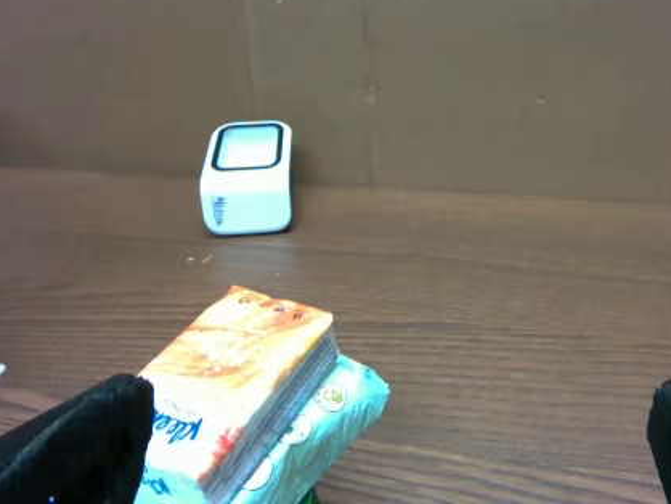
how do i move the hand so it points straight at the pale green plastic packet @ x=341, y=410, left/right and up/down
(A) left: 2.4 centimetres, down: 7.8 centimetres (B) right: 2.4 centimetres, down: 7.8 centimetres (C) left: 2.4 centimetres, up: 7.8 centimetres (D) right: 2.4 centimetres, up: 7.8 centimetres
(A)
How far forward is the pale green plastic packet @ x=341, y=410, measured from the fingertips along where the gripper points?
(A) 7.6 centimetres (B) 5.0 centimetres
(A)
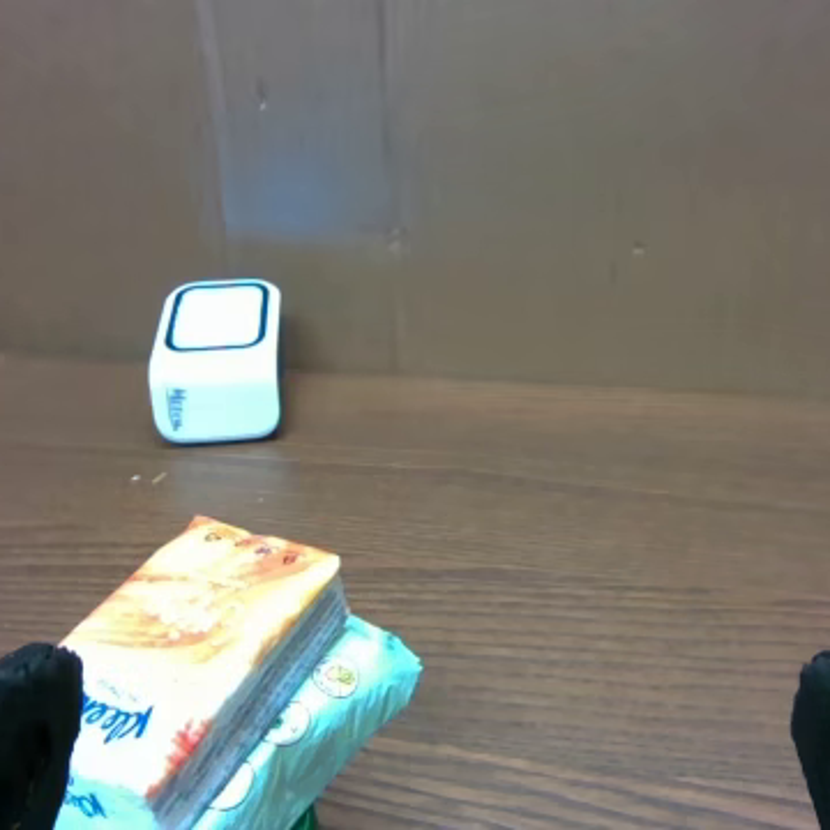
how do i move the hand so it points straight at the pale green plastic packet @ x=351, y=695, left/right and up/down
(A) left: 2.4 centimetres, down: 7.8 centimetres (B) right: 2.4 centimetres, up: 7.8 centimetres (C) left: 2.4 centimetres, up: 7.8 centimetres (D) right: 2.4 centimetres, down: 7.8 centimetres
(A)
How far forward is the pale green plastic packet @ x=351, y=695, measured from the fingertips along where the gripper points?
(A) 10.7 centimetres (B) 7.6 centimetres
(B)
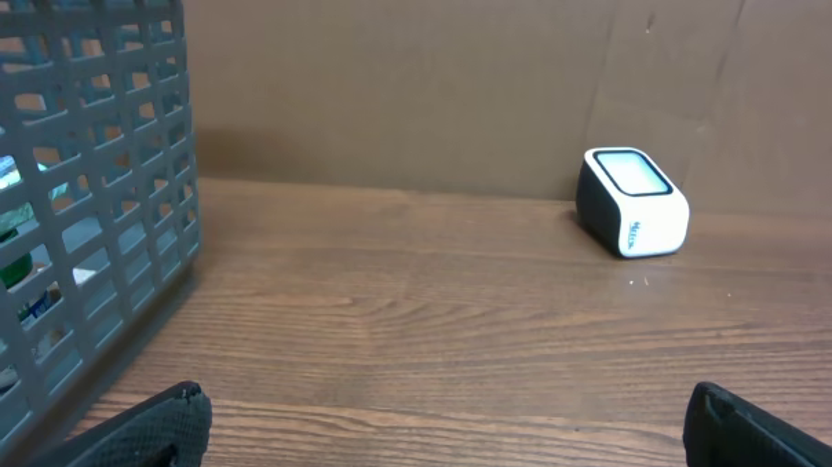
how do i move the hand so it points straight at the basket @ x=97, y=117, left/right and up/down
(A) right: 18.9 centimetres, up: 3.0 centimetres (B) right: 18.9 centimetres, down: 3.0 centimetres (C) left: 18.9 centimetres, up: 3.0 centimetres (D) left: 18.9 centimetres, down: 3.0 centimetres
(C)
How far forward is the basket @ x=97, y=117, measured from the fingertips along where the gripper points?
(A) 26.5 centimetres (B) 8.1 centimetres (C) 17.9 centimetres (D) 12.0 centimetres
(C)
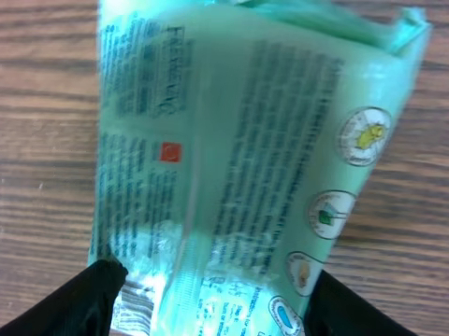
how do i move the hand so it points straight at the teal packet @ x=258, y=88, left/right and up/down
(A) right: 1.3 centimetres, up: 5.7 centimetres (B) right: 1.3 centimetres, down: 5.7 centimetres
(A)
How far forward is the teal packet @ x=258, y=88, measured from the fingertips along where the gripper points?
0.6 centimetres
